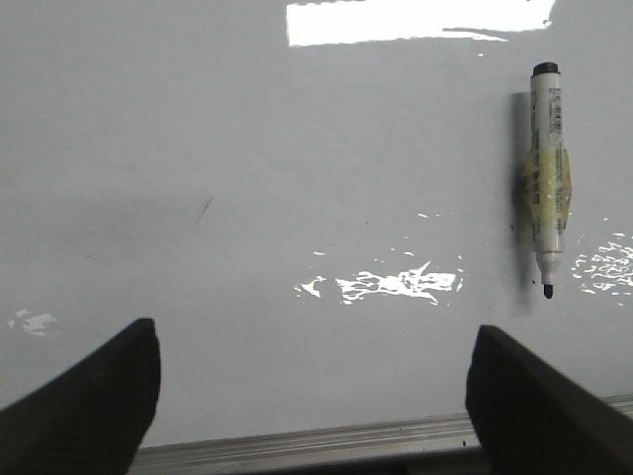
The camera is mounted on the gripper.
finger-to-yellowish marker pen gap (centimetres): 21
